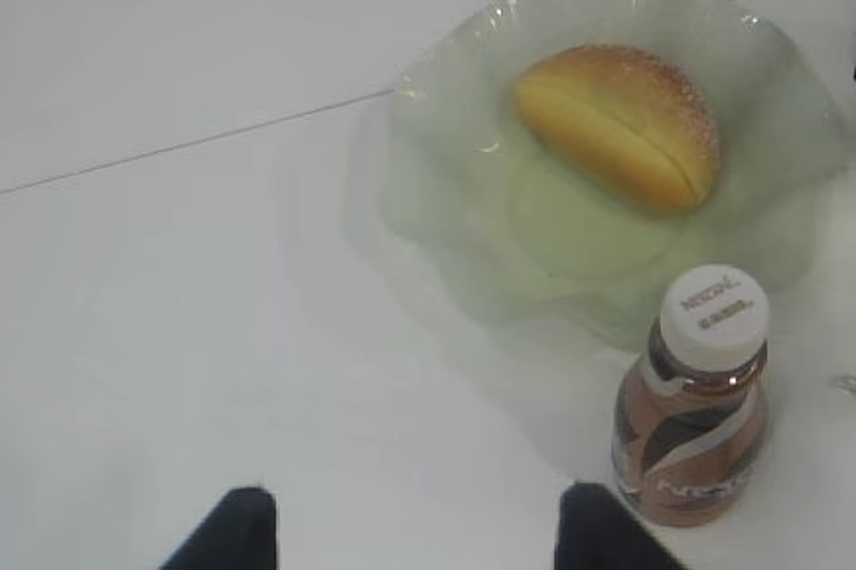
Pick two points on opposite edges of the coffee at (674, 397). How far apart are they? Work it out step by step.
Physical span: about 5.3 cm
Edges: (618, 397), (766, 397)
Span in pixels = 766 - 618 = 148 px
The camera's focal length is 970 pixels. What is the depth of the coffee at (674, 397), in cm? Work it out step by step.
Depth = focal length * physical span / span in pixels = 970 * 5.3 / 148 = 34.7 cm
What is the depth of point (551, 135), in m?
0.51
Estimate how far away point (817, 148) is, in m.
0.46
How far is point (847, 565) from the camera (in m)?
0.41
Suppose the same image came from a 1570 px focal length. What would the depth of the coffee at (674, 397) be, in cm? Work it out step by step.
Depth = focal length * physical span / span in pixels = 1570 * 5.3 / 148 = 56.2 cm
